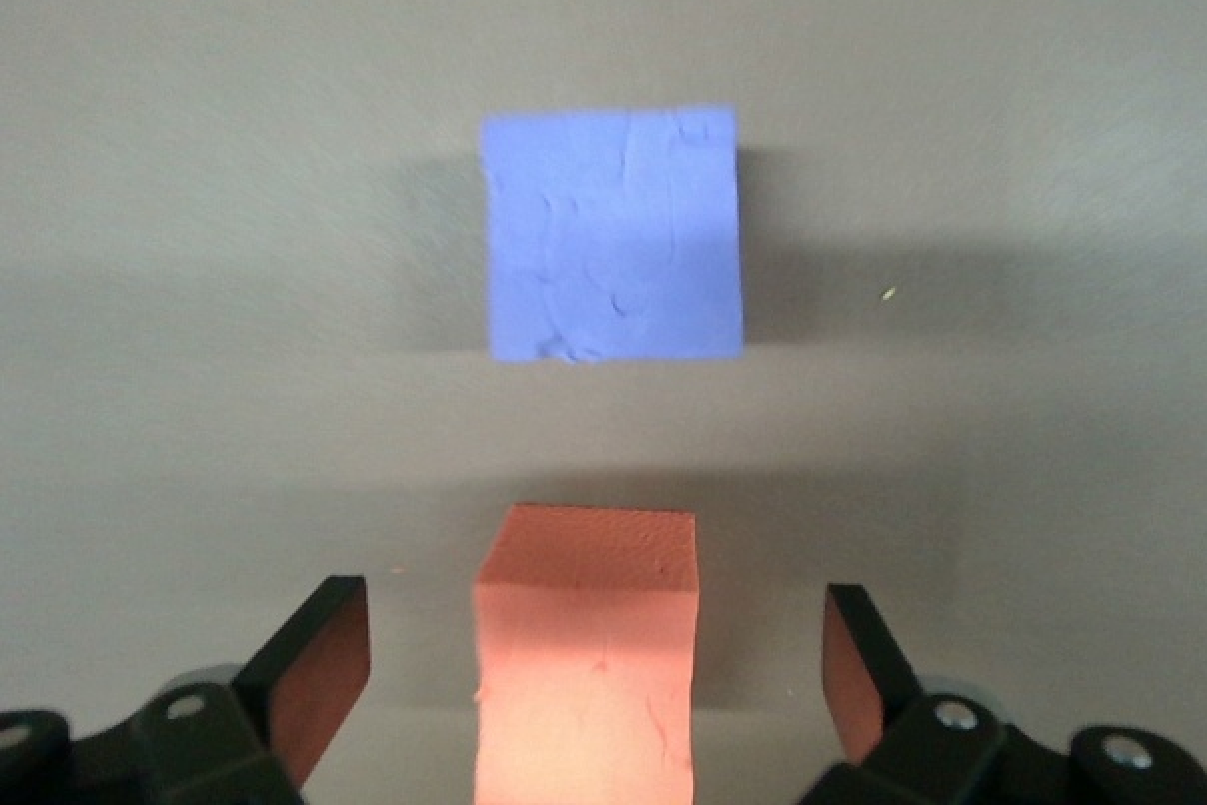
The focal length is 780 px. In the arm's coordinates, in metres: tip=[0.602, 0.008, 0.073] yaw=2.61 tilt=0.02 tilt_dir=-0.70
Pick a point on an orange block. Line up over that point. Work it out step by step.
Orange block: at (588, 646)
Where the gripper would land: (610, 550)
Gap right in the image ≈ -0.005 m
Gap up in the image ≈ -0.018 m
Image right, in the arm's axes = (cos(yaw), sin(yaw)) = (cos(2.61), sin(2.61)) = (-0.862, 0.507)
Image up, in the arm's axes = (-sin(yaw), cos(yaw)) = (-0.507, -0.862)
Move = gap right · image right + gap up · image up = -0.005 · (-0.862, 0.507) + (-0.018) · (-0.507, -0.862) = (0.013, 0.013) m
Target = tip + move = (0.602, 0.008) + (0.013, 0.013) = (0.615, 0.021) m
Distance to move = √(0.013² + 0.013²) = 0.018 m
Already lined up (within 0.02 m)? 0.018 < 0.02, so yes
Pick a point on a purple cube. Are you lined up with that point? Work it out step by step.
Purple cube: at (614, 234)
Where the gripper would land: (610, 550)
Gap right in the image ≈ 0.004 m
Gap up in the image ≈ 0.084 m
Image right, in the arm's axes = (cos(yaw), sin(yaw)) = (cos(2.61), sin(2.61)) = (-0.862, 0.507)
Image up, in the arm's axes = (-sin(yaw), cos(yaw)) = (-0.507, -0.862)
Move = gap right · image right + gap up · image up = 0.004 · (-0.862, 0.507) + 0.084 · (-0.507, -0.862) = (-0.046, -0.070) m
Target = tip + move = (0.602, 0.008) + (-0.046, -0.070) = (0.556, -0.062) m
Distance to move = √((-0.046)² + (-0.070)²) = 0.084 m
Lined up (within 0.02 m)? 0.084 ≥ 0.02, so no
